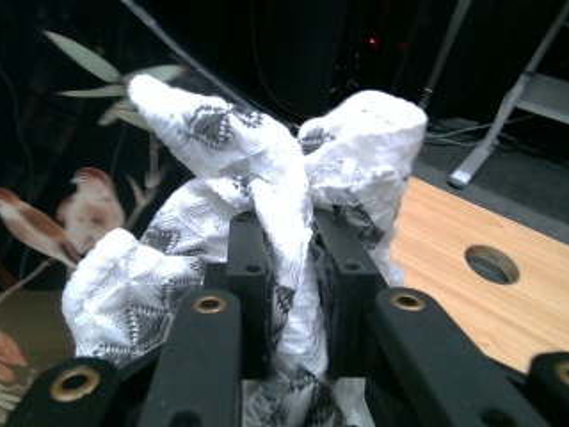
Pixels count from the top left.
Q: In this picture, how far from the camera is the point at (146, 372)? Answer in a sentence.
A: The depth is 2.5 inches.
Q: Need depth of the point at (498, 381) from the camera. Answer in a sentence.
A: It's roughly 2.1 inches from the lens.
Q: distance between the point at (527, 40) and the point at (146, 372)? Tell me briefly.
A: About 80.4 inches apart.
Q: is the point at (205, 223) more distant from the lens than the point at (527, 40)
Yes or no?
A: no
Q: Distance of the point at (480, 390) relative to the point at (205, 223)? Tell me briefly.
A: Close to 2.6 inches.
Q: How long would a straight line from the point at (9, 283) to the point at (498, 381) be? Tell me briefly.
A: Straight line: 6.7 inches.
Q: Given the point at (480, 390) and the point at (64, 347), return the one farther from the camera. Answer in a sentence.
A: The point at (64, 347) is deeper.
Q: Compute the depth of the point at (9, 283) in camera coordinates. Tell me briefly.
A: Maybe 5.9 inches.
